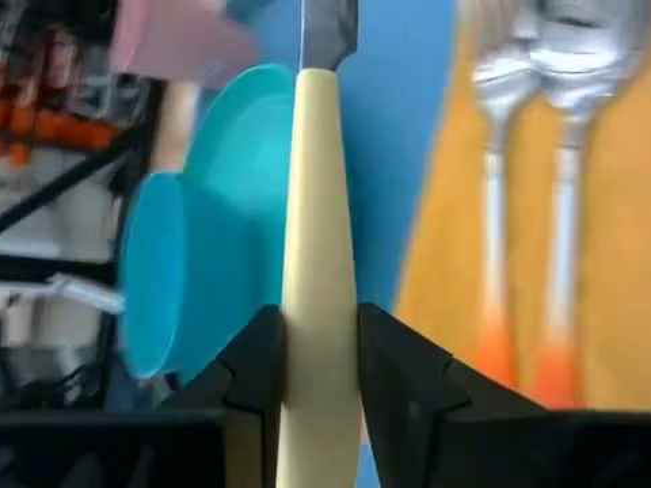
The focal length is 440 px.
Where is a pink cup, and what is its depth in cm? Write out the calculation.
Position in the image: (178, 41)
Opposite edges: (116, 30), (256, 52)
Apparent span = √((256 - 116)² + (52 - 30)²) = 142 px
True span ≈ 12.4 cm
Distance from the camera = focal length × true span / apparent span = 440 × 12.4 / 142 = 38.4 cm
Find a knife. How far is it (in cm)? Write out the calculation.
Position in the image: (319, 429)
Opposite edges: (285, 243), (352, 244)
Apparent span = √((352 - 285)² + (244 - 243)²) = 67 px
True span ≈ 1.5 cm
Distance from the camera = focal length × true span / apparent span = 440 × 1.5 / 67 = 9.9 cm
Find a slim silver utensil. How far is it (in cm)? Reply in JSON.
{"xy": [593, 31], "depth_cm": 15.9}
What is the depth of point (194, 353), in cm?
27.2
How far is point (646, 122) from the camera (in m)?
0.147
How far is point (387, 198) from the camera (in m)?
0.241
